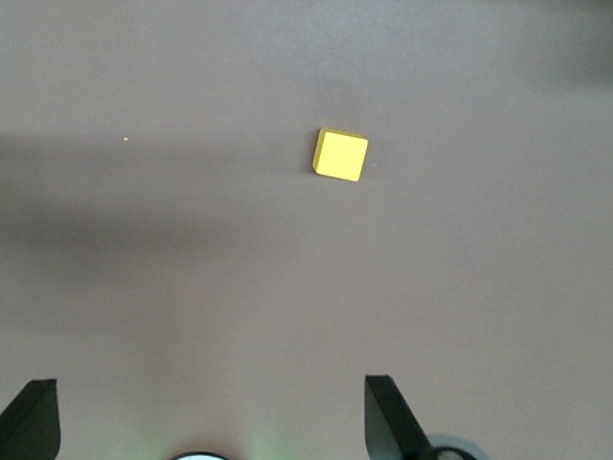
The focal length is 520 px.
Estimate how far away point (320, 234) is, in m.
0.66
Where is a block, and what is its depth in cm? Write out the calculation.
Location: (340, 151)
Edges: (316, 150), (364, 159)
Size in pixels = √((364 − 316)² + (159 − 150)²) = 49 px
Actual size ≈ 5.4 cm
Distance from the camera = focal length × actual size ÷ size in pixels = 520 × 5.4 ÷ 49 = 57.3 cm
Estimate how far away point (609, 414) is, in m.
0.71
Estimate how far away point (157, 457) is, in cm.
75.0
